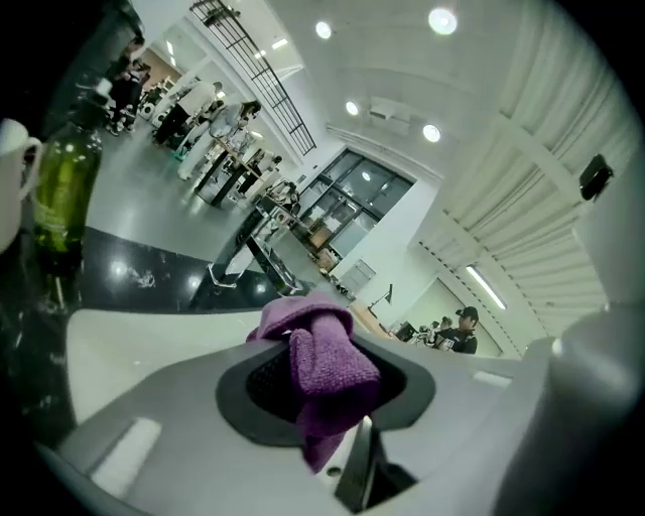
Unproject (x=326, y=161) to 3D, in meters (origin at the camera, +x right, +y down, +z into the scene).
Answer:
(0.174, -3.812, 5.467)

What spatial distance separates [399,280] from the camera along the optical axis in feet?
12.738

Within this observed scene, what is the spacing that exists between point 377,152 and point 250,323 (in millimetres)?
6459

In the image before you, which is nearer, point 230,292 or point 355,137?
point 230,292

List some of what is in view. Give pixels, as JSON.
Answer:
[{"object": "faucet", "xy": [260, 264]}, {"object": "cloth", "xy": [325, 356]}]

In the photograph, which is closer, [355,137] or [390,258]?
[390,258]

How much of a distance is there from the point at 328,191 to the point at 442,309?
17.758ft

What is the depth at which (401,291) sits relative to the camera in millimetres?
3799

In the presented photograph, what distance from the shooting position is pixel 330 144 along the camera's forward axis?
5.589 metres

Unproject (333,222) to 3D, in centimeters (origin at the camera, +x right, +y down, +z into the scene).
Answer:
(39.8, -123.8, 522.7)

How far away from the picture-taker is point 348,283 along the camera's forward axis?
4.281 metres

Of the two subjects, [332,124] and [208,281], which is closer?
[208,281]

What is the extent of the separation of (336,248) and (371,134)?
4451mm

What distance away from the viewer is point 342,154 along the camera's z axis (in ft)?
18.682

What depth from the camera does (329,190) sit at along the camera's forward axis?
5.541m

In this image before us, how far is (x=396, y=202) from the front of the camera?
4662 mm

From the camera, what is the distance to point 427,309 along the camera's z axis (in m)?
3.486

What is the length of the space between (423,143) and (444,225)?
2933mm
